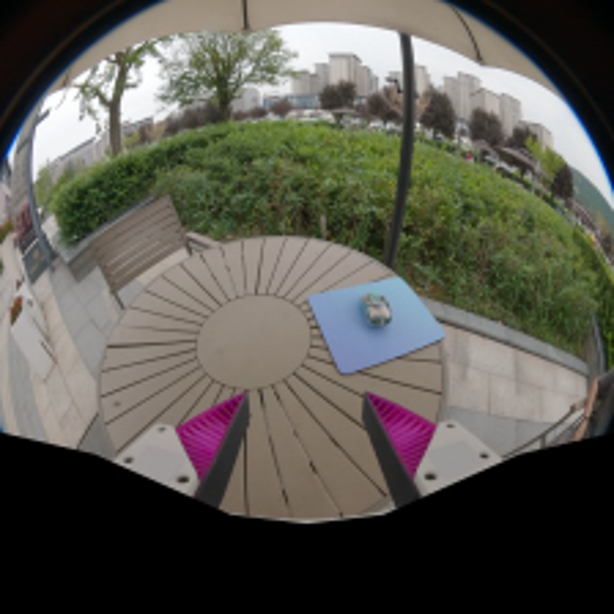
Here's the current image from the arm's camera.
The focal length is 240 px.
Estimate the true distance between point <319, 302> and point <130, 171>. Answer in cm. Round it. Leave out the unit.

354

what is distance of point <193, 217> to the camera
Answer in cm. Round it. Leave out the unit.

222

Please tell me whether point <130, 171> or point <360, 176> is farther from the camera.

point <130, 171>

